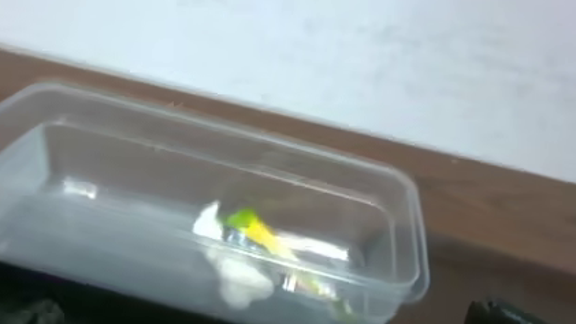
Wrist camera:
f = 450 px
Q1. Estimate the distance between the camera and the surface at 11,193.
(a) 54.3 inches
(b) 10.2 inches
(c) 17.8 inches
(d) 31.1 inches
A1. b

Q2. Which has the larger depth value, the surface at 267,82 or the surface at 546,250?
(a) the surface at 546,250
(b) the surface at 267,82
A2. b

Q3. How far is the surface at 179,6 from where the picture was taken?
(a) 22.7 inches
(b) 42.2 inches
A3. a

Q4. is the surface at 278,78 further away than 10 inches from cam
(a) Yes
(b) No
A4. a

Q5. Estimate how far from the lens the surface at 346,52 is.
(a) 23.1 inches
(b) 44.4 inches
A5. a

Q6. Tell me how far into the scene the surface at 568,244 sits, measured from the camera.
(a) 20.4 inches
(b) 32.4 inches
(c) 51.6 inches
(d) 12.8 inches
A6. a

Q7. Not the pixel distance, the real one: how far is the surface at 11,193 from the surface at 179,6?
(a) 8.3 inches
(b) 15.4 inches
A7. b

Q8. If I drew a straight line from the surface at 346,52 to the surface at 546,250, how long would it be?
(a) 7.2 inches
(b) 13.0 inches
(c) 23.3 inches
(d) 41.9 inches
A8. b

